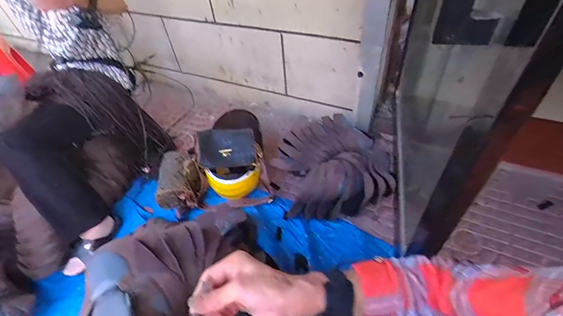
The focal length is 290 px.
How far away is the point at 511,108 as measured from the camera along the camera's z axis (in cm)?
50.2

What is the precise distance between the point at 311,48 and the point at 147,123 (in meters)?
0.737

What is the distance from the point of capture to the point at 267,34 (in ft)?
4.043

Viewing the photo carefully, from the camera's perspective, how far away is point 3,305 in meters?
0.807

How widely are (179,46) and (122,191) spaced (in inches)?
31.15

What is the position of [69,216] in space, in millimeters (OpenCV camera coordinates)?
(-733, 202, 1010)

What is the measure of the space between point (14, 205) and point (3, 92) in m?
0.355

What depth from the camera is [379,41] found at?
102.2 centimetres

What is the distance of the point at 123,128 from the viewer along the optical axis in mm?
1139

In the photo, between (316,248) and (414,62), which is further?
(414,62)

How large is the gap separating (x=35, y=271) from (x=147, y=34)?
1174 millimetres

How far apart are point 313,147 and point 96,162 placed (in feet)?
2.764

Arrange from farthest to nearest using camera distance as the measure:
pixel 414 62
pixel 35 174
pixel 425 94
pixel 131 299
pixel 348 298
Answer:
pixel 425 94 → pixel 414 62 → pixel 35 174 → pixel 131 299 → pixel 348 298

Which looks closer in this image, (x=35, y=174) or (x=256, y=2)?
(x=35, y=174)

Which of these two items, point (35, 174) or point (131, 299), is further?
point (35, 174)

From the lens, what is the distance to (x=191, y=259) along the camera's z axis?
52.3 cm

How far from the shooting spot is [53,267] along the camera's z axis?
38.30 inches

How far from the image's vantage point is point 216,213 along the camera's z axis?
92.6 cm

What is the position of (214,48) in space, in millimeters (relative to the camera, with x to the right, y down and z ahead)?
(-331, -537, 1434)

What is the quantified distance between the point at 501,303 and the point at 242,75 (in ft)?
4.522

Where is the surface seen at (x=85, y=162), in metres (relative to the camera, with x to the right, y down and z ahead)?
(-0.741, 0.016, 1.107)

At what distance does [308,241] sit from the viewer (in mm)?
1008

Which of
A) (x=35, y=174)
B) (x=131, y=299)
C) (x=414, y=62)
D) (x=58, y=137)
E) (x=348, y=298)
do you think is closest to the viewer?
(x=348, y=298)
